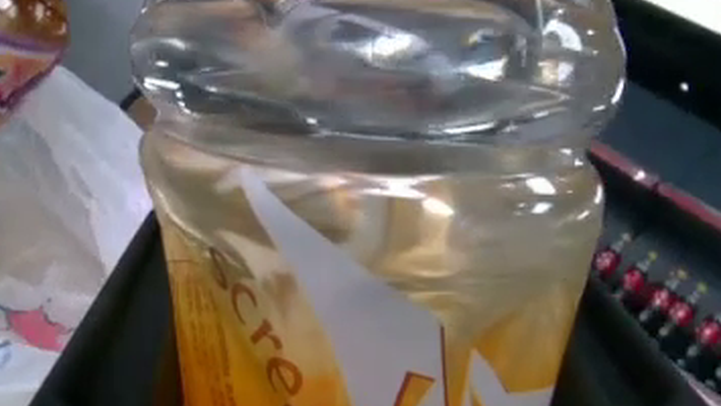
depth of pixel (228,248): 77mm
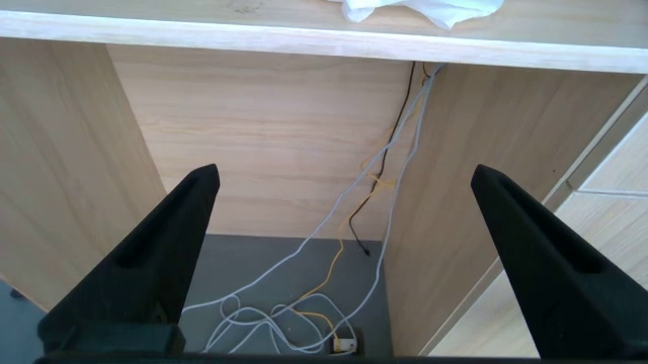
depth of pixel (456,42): 230mm
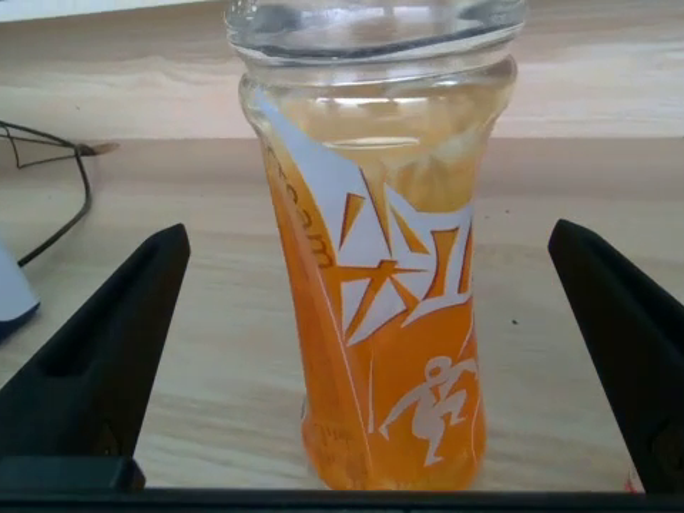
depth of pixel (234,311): 300mm
